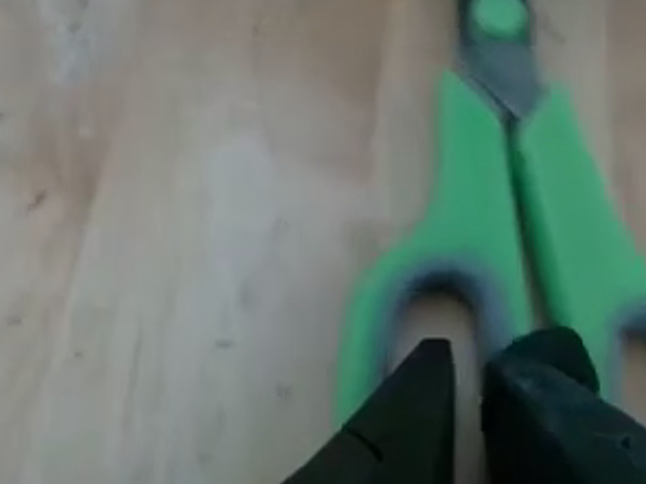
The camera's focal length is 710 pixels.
distance camera pixel (x=257, y=38)
A) 14.0 cm
B) 9.9 cm
A
Based on this photo, what's the distance between pixel (x=509, y=237) and pixel (x=257, y=38)?
A) 2.0 cm
B) 3.6 cm
C) 6.2 cm
C
what depth is pixel (x=509, y=237) at
A) 3.3 cm
B) 12.3 cm
C) 6.4 cm
D) 1.7 cm
B
How far away from the viewer does pixel (x=579, y=450) sit?
A) 6.7 cm
B) 2.4 cm
C) 4.8 cm
D) 3.4 cm
A
how far apart pixel (x=90, y=88) and pixel (x=590, y=167)
A) 9.4 cm
B) 35.6 cm
C) 18.3 cm
D) 69.4 cm
A
